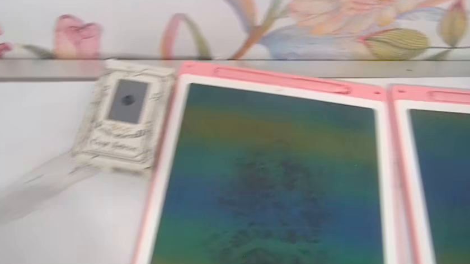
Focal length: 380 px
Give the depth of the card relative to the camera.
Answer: 12.1 inches
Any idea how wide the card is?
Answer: 2.5 inches
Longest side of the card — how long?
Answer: 3.7 inches
